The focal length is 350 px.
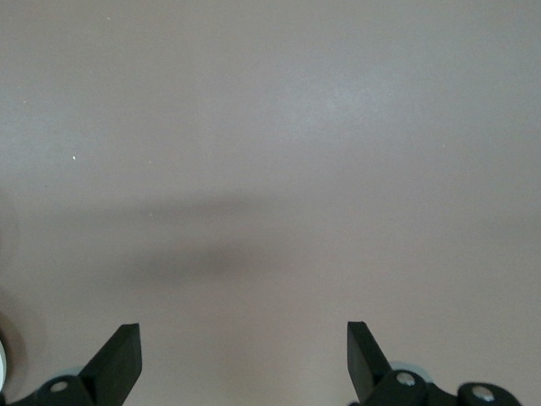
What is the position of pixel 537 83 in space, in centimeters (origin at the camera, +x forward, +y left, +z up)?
(50.4, -38.6, 17.3)

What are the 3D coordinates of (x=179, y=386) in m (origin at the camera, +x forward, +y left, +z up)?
(0.588, 0.154, -0.310)

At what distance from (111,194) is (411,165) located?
46.0cm

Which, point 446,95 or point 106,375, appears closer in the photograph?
point 106,375

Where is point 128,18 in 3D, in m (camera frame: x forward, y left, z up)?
(0.499, 0.205, 0.267)

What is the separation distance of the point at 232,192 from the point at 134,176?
0.504 ft

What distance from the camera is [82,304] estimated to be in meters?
0.569

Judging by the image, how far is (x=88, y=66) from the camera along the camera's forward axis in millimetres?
510

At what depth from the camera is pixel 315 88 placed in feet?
1.674

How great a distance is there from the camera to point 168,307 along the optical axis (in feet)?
1.859

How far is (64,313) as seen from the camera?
1.876 feet

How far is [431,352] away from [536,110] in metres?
0.404

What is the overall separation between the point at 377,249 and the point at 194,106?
1.161ft

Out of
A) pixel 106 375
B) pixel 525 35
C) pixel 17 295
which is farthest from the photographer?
pixel 17 295

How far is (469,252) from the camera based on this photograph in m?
0.545

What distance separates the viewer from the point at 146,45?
1.654 ft

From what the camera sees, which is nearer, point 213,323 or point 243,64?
point 243,64

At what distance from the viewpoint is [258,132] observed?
1.711 ft

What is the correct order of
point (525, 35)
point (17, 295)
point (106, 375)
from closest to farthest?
1. point (106, 375)
2. point (525, 35)
3. point (17, 295)

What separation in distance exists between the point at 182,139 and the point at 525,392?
2.270ft

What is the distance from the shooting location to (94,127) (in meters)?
0.524

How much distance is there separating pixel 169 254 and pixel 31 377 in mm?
334
